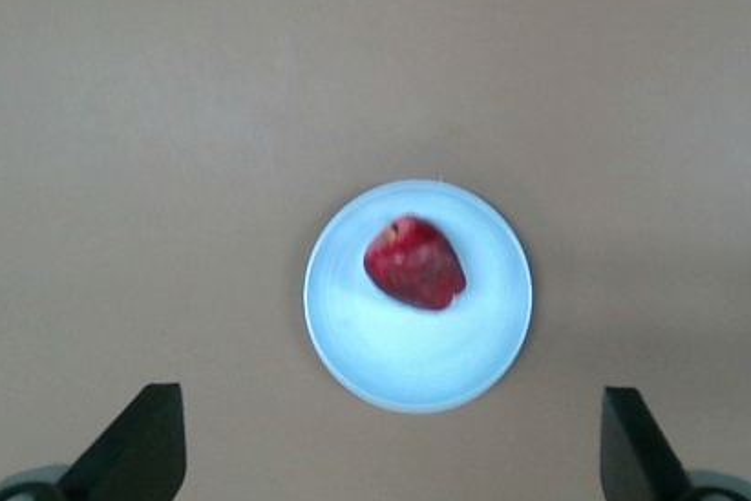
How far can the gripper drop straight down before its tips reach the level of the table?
around 48.3 cm
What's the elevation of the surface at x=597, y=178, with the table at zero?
around 0.0 cm
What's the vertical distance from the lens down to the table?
around 64.9 cm
